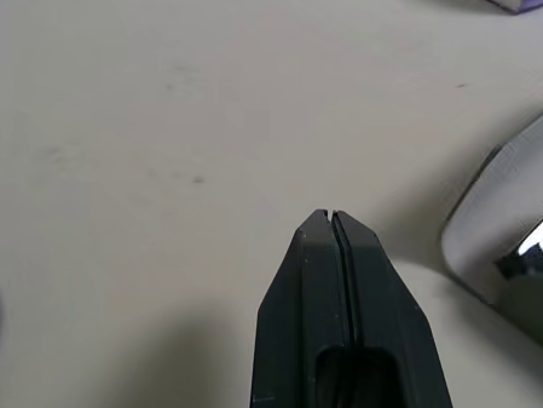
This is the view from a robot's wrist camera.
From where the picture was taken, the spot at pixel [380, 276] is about 9.6 centimeters away.
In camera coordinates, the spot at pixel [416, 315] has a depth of 9.0 centimeters.
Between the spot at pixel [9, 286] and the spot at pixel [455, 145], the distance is 18.6 centimeters.
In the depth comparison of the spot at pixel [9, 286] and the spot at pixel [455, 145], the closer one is the spot at pixel [9, 286].
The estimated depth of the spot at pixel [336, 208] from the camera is 18.7 centimeters.
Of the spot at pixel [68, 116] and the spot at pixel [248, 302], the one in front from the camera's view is the spot at pixel [248, 302].
